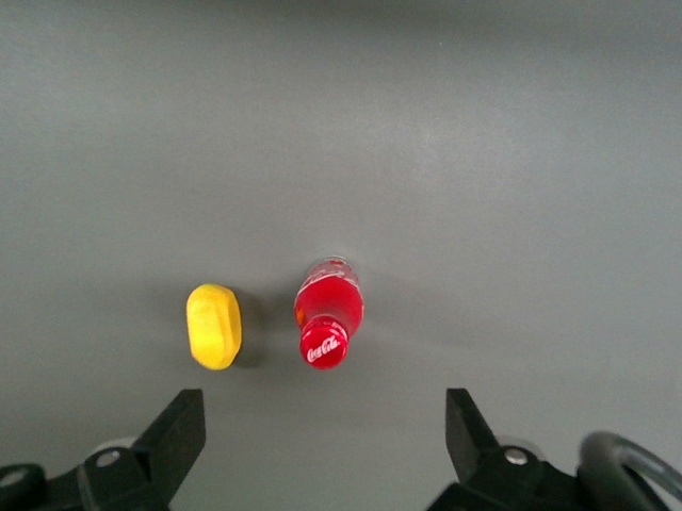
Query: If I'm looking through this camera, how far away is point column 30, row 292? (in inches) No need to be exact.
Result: Approximately 16 in.
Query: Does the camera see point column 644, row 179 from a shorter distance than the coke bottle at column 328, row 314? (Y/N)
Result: N.
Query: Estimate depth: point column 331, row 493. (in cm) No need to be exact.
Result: Approximately 44 cm.
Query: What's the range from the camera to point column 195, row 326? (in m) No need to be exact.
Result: Approximately 0.36 m.
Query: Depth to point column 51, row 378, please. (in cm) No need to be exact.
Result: Approximately 42 cm.
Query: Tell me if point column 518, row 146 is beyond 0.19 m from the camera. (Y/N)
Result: Y.
